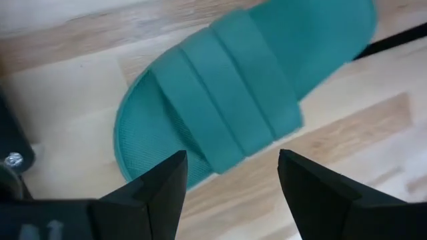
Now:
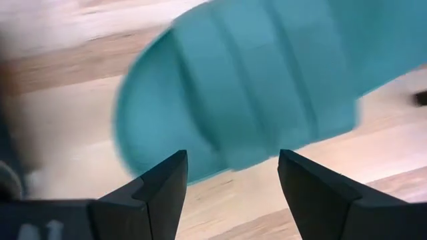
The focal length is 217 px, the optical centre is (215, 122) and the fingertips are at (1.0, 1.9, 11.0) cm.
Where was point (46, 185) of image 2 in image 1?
[46, 156]
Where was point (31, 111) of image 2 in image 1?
[22, 89]
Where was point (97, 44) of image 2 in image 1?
[78, 23]
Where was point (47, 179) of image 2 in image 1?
[46, 151]
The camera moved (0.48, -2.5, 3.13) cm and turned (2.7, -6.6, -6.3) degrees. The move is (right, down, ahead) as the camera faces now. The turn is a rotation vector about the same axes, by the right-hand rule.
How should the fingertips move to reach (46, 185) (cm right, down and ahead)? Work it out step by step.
In image 1: (46, 156)
Lens distortion: small
Without the rotation = (46, 156) rotated by (-2.7, 6.6, 6.3) degrees = (79, 147)
Parallax in y = 147 - 185 = -38 px
Pixels from centre = 147 - 122 = 25 px
Depth = (focal length * move down - pixels from centre * move ahead) / parallax = (217 * (-2.5) - 25 * 3.13) / (-38) = (-542.5 - 78.25) / (-38) = -620.75 / (-38) = 16.3 cm
Right of the camera ≈ -12.9 cm
Down from the camera ≈ 4.8 cm
Offset = (right, down, depth) - fingertips = (-12.9, 4.8, 16.3) - (1.0, 1.9, 11.0) = (-13.9, 2.9, 5.3) cm
Between the fingers? no
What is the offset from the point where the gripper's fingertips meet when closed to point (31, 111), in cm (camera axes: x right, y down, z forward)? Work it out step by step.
In image 1: (22, 89)
Lens distortion: small
Without the rotation = (22, 89) rotated by (-2.7, 6.6, 6.3) degrees = (68, 84)
Parallax in x = 68 - 31 = 37 px
Pixels from centre = 68 - 215 = -147 px
Depth = (focal length * move right - pixels from centre * move ahead) / parallax = (217 * 0.48 - (-147) * 3.13) / 37 = (104.16 - (-460.11)) / 37 = 564.27 / 37 = 15.3 cm
Right of the camera ≈ -13.2 cm
Down from the camera ≈ -0.8 cm
Offset = (right, down, depth) - fingertips = (-13.2, -0.8, 15.3) - (1.0, 1.9, 11.0) = (-14.2, -2.7, 4.3) cm
Between the fingers? no
